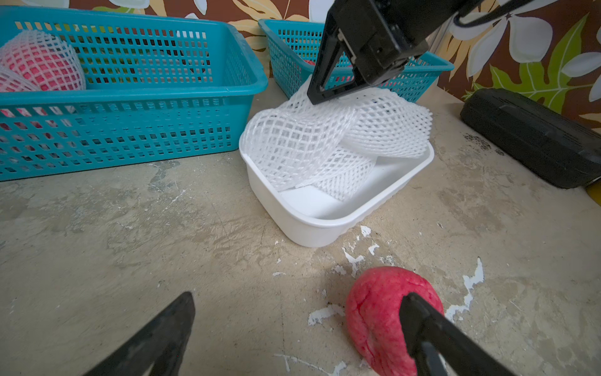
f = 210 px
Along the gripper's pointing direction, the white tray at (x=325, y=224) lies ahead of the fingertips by 0.084 m.
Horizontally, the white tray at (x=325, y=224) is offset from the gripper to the right.
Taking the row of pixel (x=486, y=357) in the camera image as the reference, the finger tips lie above it.
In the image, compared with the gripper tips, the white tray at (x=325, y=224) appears higher.
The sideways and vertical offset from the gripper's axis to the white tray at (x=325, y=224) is 0.022 m to the right and 0.021 m down.
